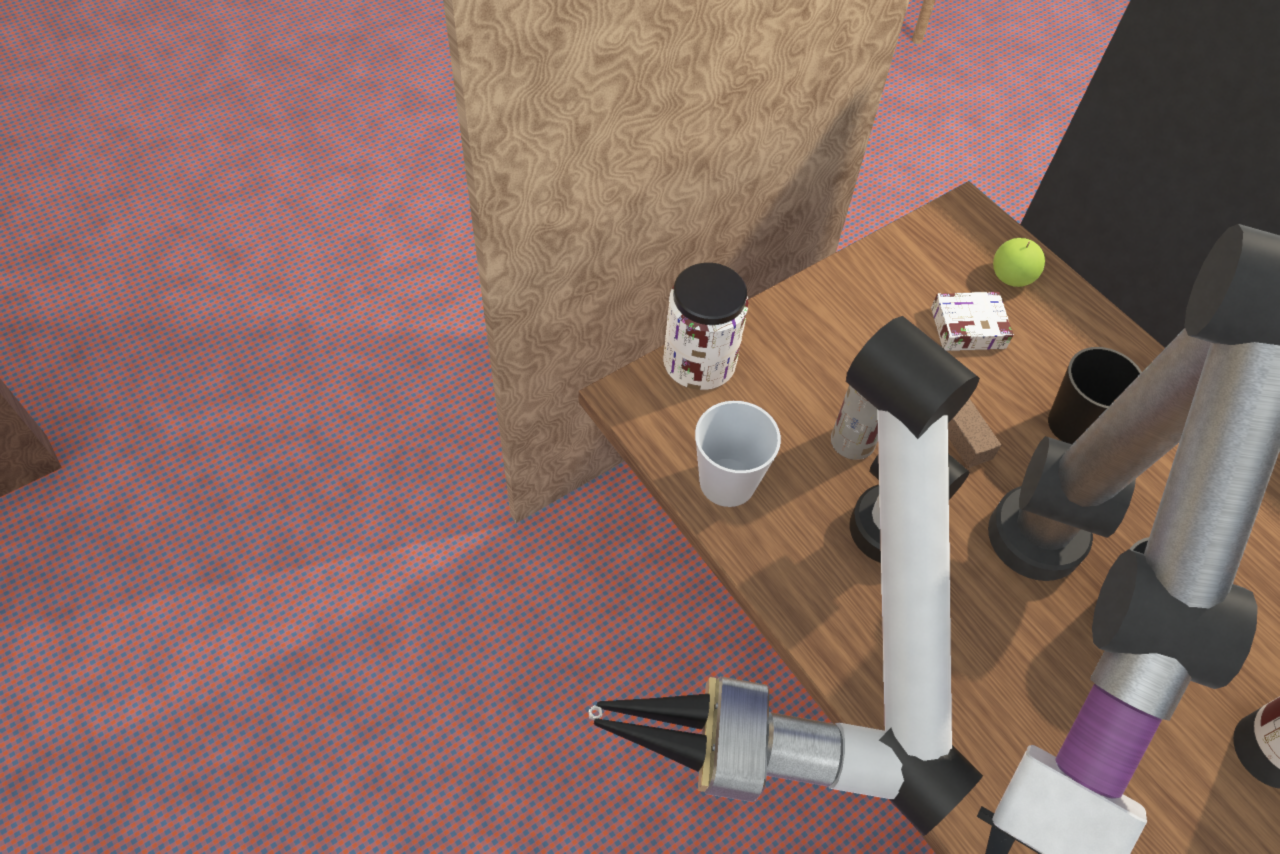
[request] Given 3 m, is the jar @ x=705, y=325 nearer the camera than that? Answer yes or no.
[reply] Yes
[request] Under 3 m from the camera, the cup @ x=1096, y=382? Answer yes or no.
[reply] Yes
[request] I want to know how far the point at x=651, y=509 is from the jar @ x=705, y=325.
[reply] 0.80 m
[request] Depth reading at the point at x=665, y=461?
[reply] 1.21 m
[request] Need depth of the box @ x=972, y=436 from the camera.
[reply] 1.21 m
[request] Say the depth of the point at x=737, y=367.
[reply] 1.29 m
